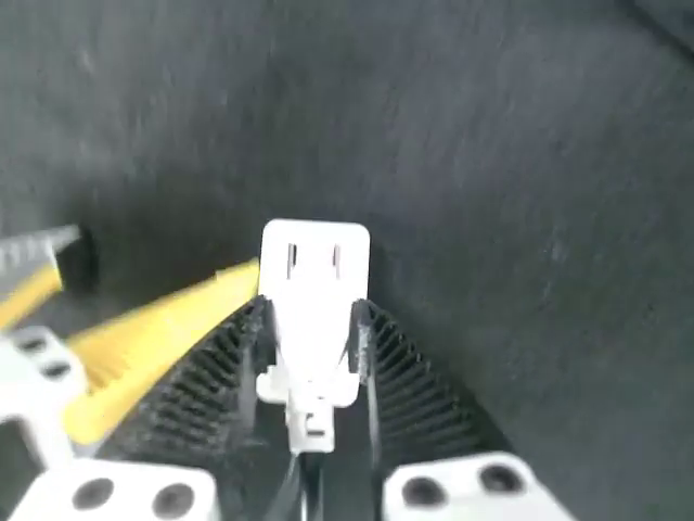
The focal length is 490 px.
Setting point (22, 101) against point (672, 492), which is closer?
point (22, 101)

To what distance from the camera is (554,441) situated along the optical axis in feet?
0.537

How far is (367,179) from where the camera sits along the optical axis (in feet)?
0.447

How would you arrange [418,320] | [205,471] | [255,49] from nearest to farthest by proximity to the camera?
[205,471], [255,49], [418,320]

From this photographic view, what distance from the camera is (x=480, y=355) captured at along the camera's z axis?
154 mm

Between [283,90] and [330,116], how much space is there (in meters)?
0.014

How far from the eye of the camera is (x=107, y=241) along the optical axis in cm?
14.8

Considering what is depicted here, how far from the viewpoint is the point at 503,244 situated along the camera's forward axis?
141mm

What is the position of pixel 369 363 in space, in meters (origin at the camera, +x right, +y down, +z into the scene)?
(0.007, 0.025, 0.113)

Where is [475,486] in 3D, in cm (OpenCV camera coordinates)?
(2.1, 3.5, 7.5)

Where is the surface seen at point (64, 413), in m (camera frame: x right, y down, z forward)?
(-0.053, 0.030, 0.095)

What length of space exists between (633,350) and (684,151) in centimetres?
6.0

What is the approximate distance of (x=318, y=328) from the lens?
5.12 inches

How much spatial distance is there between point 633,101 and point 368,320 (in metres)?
0.087

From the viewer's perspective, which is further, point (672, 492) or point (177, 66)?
point (672, 492)

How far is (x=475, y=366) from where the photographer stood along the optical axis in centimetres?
15.5

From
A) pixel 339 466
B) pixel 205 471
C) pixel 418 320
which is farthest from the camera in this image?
pixel 339 466

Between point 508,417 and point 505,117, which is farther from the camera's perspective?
point 508,417

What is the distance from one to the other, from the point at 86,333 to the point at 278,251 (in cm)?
7.5

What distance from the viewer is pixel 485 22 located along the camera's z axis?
0.397 ft

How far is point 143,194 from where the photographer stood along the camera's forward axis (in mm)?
142

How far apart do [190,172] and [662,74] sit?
0.125 m

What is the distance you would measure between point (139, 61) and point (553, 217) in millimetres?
119
